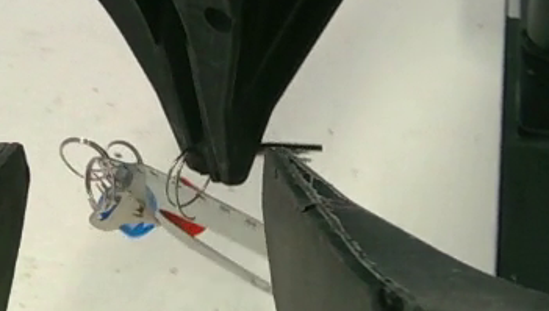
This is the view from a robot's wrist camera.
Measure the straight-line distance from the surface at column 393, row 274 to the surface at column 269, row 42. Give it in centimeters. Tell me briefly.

Around 13.2 cm, point to point.

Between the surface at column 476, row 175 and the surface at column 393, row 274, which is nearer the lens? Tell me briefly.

the surface at column 393, row 274

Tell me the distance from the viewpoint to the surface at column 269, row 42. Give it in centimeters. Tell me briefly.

About 20.6 cm.

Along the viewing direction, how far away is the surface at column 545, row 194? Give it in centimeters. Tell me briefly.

46.9 cm from the camera.

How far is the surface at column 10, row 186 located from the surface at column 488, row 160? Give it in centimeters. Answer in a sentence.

I get 42.3 cm.

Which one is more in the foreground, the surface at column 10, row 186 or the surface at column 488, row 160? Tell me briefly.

Going with the surface at column 10, row 186.

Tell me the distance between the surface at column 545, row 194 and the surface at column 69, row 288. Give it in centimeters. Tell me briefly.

Approximately 31.7 cm.

